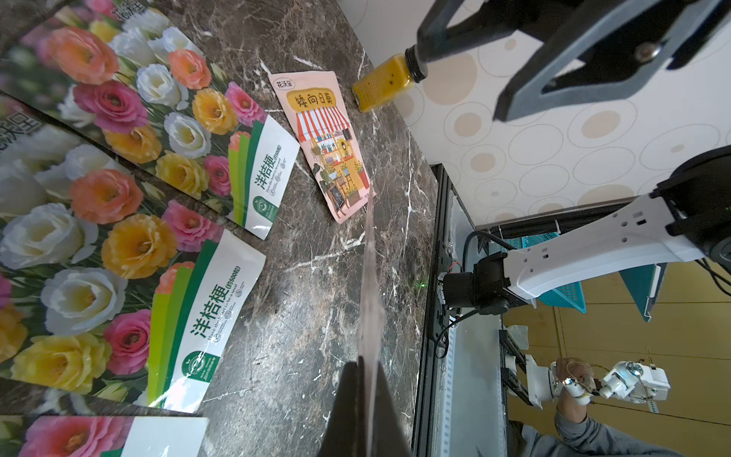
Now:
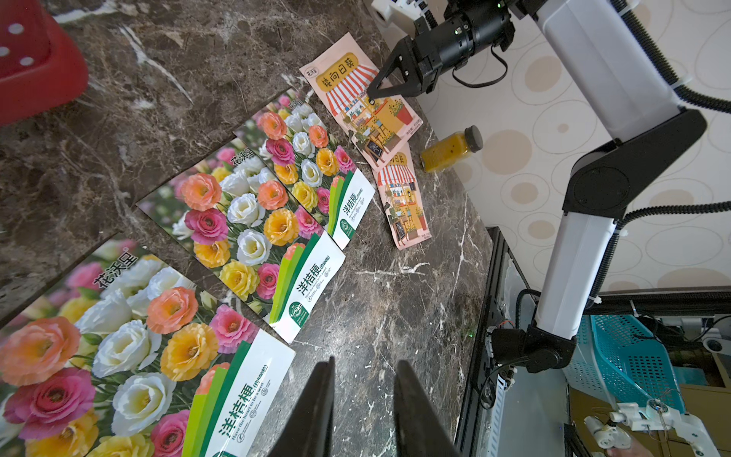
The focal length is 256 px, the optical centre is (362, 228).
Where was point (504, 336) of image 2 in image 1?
[454, 281]
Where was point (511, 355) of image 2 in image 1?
[461, 299]
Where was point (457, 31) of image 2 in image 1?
out of view
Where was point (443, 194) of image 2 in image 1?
[384, 137]
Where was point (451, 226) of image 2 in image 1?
[396, 175]
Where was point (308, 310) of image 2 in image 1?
[219, 351]
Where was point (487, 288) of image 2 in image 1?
[435, 233]
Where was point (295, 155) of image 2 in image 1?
[141, 115]
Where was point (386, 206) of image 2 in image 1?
[315, 169]
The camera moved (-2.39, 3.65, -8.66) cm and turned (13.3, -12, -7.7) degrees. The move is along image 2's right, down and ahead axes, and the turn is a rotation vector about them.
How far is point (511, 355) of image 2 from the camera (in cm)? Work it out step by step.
Same point in image 1: (461, 299)
Lens distortion: small, but non-square pixels can throw off triangulation
Depth by eye ≈ 47.2 cm
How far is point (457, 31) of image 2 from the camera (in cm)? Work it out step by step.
Same point in image 1: out of view, so can't triangulate
Depth by eye ≈ 34.3 cm
